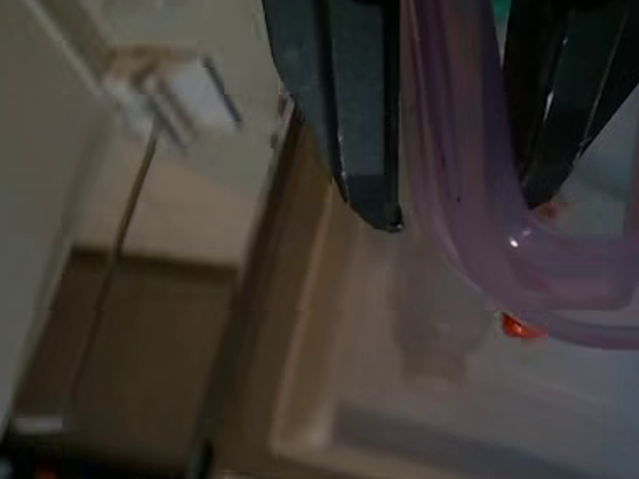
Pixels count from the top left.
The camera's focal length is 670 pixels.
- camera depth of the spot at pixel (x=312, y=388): 0.35 metres
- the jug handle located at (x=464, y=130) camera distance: 0.09 metres
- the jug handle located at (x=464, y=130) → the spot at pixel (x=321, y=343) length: 0.28 metres
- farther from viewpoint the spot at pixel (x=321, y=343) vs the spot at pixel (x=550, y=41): The spot at pixel (x=321, y=343)
